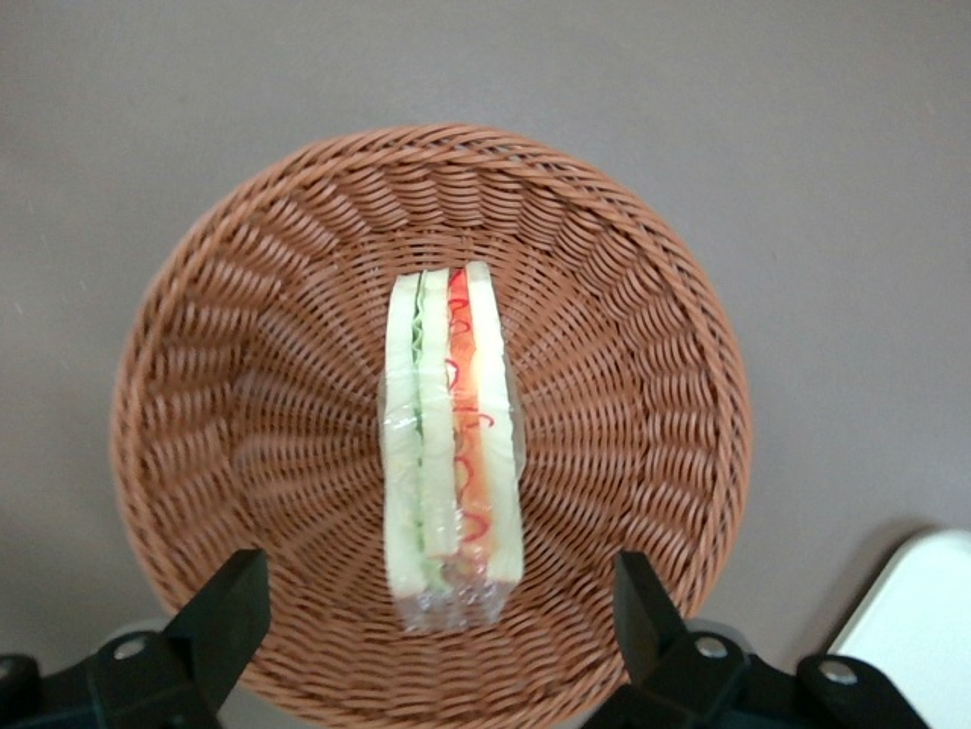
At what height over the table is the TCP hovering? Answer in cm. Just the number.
16.1
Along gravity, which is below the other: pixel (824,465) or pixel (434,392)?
pixel (824,465)
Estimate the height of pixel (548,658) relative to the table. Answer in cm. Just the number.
4.0
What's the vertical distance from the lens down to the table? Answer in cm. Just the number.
31.7
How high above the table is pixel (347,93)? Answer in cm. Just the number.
0.0
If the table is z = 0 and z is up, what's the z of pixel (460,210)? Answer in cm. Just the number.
2.4
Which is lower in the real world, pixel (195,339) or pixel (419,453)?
pixel (195,339)
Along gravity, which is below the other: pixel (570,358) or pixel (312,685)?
pixel (570,358)
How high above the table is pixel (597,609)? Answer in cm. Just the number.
3.4
